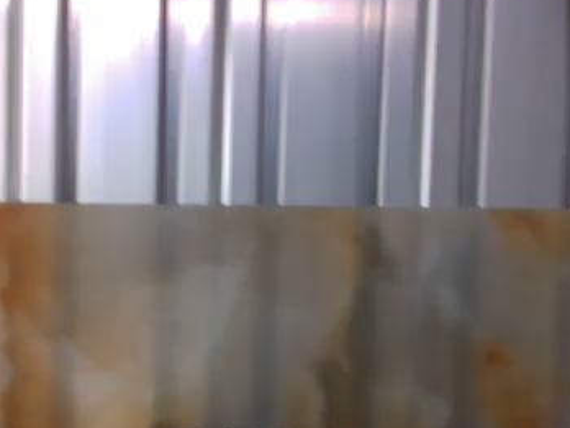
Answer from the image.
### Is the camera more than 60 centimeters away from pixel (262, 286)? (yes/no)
no

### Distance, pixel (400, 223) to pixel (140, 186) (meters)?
0.104 meters or so.

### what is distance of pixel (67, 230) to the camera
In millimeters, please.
Somewhere near 285 millimeters.

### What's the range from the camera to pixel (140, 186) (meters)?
Its depth is about 0.289 meters.

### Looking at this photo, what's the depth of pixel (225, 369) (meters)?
I'd estimate 0.289 meters.

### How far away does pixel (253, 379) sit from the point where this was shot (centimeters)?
The camera is 29.0 centimeters from pixel (253, 379).

